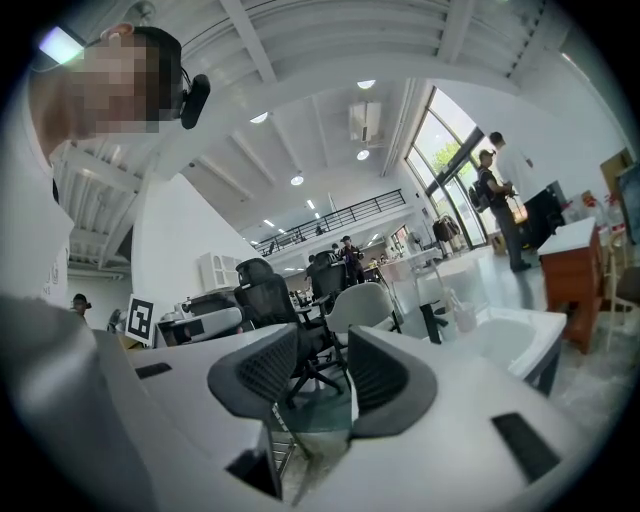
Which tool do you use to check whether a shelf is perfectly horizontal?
A spirit level.
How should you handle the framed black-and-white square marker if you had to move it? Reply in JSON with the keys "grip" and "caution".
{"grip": "hold it gently by the edges of its frame", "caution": "avoid scratching or bending the printed pattern"}
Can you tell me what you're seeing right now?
I see a bright, white, high-ceilinged workspace through a fisheye lens, with my gripper's jaws in front, office chairs beyond them, a person close by on the left and others standing near tall windows.
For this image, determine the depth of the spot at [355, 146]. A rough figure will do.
5.7 meters, roughly.
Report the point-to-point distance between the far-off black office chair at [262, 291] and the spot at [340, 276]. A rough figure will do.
My estimate is 1.0 meters.
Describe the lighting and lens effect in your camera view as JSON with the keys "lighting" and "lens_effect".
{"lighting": "bright, from ceiling lamps and large windows", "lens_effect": "strong fisheye curvature with dark corners"}
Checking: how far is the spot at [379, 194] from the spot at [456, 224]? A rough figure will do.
Somewhere around 3.7 meters.
